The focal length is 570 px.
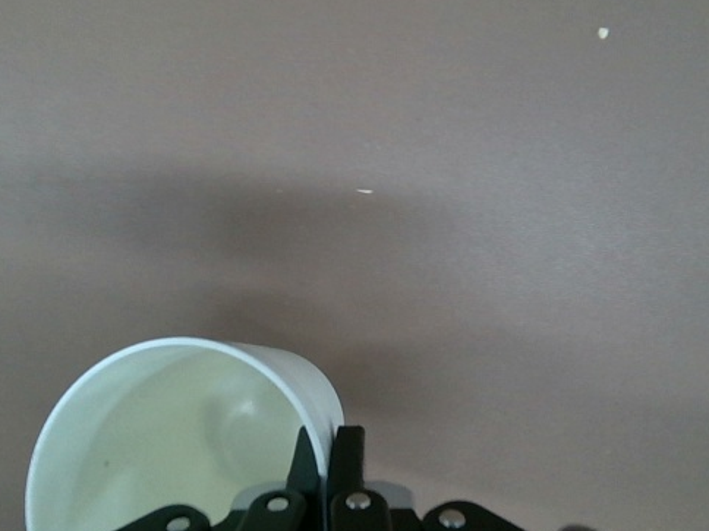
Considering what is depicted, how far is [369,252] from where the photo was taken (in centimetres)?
26.0

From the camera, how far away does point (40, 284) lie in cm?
27.4

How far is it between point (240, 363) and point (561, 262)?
14.7 cm

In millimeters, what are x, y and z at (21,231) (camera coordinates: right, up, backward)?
(-159, 16, -273)

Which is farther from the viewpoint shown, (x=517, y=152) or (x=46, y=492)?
(x=517, y=152)

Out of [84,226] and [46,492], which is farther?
[84,226]

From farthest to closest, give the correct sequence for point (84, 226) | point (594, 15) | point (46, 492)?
point (84, 226), point (594, 15), point (46, 492)

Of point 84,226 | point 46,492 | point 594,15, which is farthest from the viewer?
point 84,226

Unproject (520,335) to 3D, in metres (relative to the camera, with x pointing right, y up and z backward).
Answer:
(0.076, -0.032, -0.258)

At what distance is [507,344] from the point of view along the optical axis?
25.8 centimetres

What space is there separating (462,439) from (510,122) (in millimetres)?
147

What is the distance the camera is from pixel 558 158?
9.86 inches

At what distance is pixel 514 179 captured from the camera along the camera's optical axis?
25.3 cm

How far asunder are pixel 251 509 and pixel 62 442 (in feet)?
0.214

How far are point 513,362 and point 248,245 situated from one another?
5.25 inches

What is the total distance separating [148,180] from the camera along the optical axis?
0.266 m

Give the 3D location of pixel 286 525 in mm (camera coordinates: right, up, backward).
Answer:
(-13, -51, -111)

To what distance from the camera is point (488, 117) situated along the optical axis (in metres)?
0.252

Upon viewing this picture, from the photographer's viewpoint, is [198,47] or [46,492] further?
[198,47]

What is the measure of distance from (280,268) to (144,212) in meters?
0.070

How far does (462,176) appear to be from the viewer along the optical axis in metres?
0.254

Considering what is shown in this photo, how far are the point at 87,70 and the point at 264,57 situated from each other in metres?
0.084

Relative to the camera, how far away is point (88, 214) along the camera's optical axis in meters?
0.269
